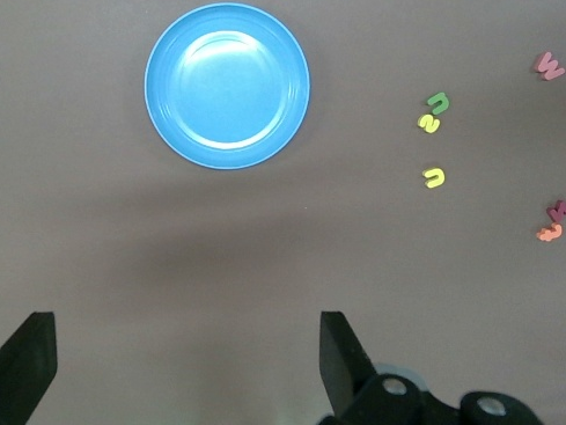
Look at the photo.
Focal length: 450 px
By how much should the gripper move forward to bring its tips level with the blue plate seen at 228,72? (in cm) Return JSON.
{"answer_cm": 40.0}
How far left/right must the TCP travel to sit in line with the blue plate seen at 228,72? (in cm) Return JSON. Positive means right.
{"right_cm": 2.3}
